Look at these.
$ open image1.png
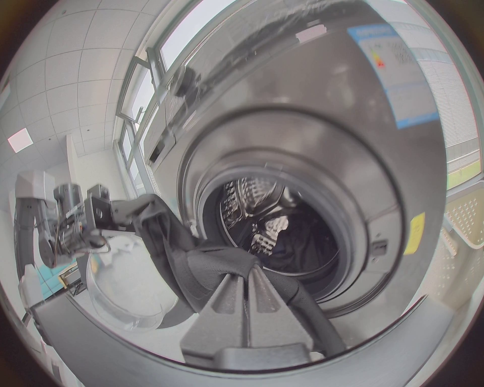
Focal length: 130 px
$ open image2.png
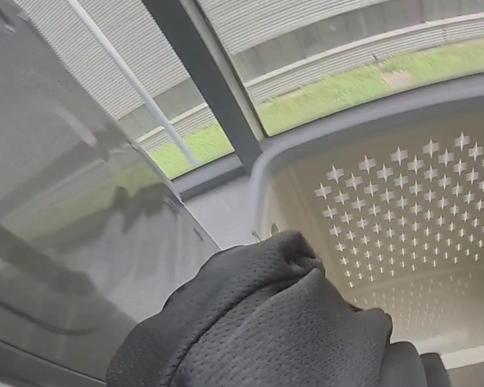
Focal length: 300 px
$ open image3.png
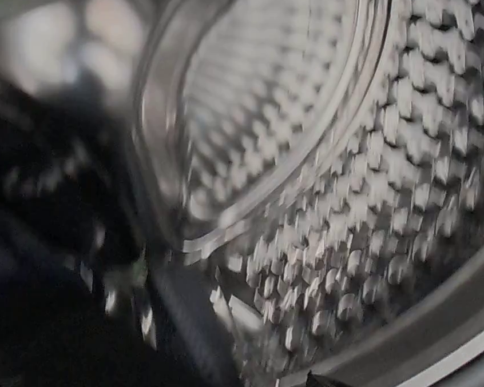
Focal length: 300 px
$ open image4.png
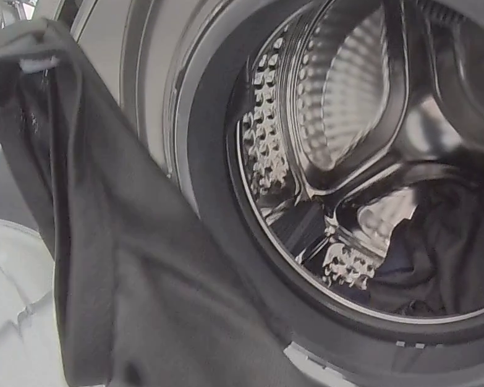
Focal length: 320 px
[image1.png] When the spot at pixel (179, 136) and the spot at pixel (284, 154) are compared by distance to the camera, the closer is the spot at pixel (284, 154).
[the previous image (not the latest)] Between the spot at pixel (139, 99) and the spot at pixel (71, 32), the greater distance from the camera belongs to the spot at pixel (139, 99).
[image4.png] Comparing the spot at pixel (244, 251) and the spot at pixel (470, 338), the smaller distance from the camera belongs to the spot at pixel (470, 338).
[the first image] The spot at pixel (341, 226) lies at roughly 13.3 cm from the camera.
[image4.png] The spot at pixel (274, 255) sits 34.8 cm from the camera.
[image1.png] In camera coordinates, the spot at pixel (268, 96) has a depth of 12.4 cm.
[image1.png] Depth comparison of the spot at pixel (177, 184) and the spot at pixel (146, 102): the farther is the spot at pixel (146, 102).
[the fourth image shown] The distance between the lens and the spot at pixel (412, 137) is 39.5 cm.
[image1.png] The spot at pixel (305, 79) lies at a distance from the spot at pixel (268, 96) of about 4.5 cm.
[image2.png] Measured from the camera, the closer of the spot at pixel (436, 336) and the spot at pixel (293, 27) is the spot at pixel (436, 336).
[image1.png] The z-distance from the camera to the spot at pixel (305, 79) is 9.6 cm.
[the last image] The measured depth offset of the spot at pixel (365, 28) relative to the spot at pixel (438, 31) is 8.5 cm.
